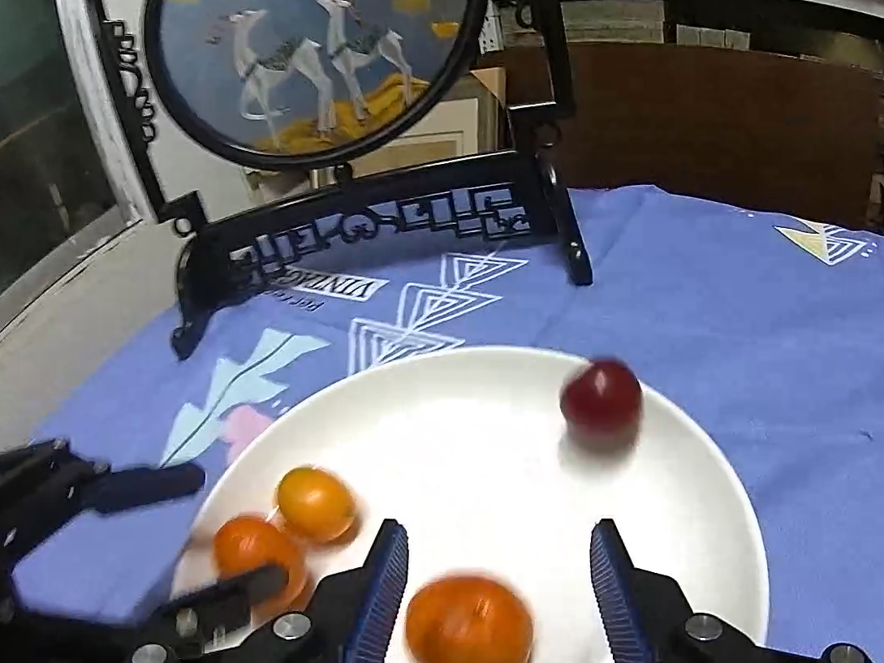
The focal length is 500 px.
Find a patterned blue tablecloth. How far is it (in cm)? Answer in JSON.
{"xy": [864, 503], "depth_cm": 19.7}
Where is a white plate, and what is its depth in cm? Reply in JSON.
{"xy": [482, 437], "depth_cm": 26.4}
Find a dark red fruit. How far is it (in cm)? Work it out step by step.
Pixel: (601, 399)
Edges: (588, 362), (620, 449)
Span in the image = √((620 - 588)² + (449 - 362)²) = 93 px
True span ≈ 4.5 cm
Distance from the camera = focal length · true span / span in the image = 500 · 4.5 / 93 = 24.2 cm
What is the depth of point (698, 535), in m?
0.194
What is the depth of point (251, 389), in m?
0.345
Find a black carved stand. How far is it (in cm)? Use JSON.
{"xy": [368, 234], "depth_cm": 42.8}
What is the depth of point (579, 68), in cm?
89.3
